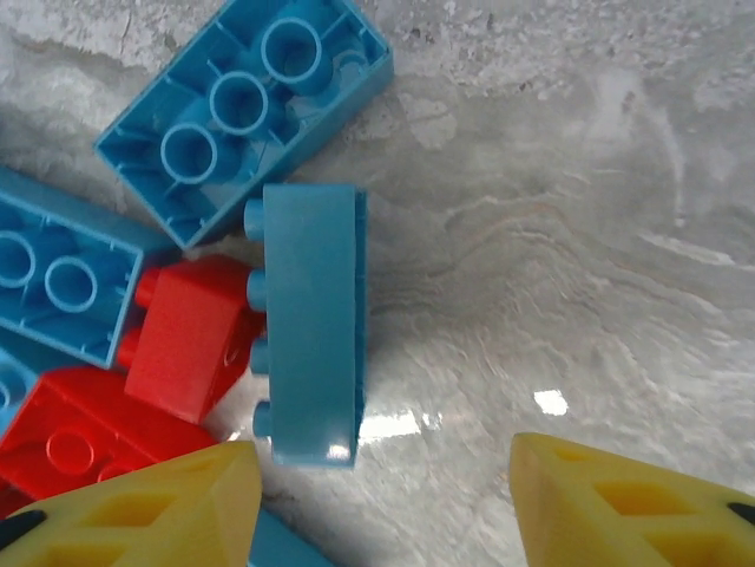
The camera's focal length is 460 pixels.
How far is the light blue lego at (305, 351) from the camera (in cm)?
10.4
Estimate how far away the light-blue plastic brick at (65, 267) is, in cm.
11.3
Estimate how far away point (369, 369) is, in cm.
13.3
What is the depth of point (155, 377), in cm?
10.4
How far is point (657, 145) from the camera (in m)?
0.12
